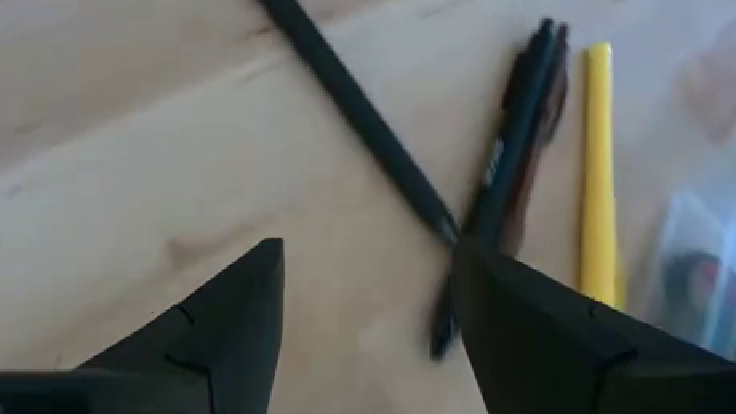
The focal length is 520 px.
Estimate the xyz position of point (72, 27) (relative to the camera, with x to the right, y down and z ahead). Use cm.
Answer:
(-8.4, -5.1, 13.9)

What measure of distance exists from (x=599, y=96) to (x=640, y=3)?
0.083 meters

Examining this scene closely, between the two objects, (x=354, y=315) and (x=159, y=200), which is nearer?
(x=159, y=200)

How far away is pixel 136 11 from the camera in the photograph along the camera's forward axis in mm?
148

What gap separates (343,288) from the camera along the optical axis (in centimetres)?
16.1

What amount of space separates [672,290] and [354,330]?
150mm

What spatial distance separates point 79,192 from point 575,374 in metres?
0.122

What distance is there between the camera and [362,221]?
16.9cm

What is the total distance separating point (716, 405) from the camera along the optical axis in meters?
0.049

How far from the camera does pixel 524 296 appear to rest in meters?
0.081

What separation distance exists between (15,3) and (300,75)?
8.4 centimetres

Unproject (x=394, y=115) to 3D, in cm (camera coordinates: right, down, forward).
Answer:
(0.9, -3.2, 18.4)

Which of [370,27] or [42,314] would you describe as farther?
[370,27]

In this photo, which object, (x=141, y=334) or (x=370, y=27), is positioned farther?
(x=370, y=27)

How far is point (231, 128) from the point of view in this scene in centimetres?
15.5

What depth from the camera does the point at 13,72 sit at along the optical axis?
12.9 centimetres

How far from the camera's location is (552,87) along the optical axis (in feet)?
0.704

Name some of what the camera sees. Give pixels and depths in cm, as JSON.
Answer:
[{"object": "yellow pencil", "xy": [597, 179], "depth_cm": 21.6}, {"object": "long dark pen", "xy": [316, 66], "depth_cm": 16.9}]
